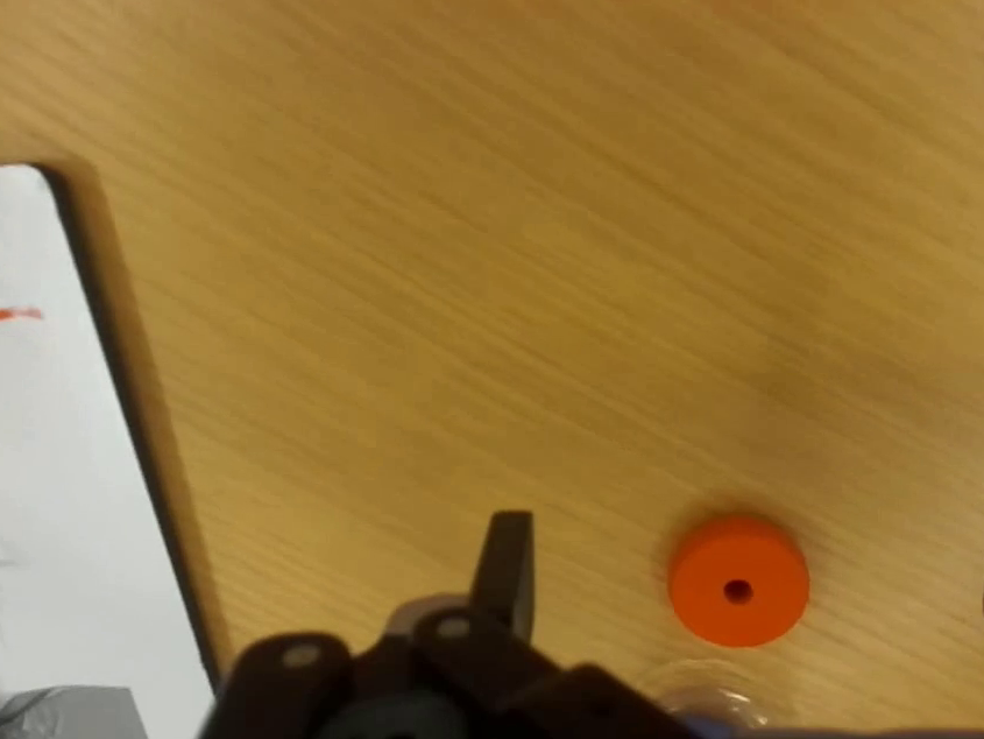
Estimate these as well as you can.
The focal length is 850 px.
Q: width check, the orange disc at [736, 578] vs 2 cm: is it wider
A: Yes
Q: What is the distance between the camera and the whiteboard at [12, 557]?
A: 24.0 cm
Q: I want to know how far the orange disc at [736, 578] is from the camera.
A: 22.8 cm
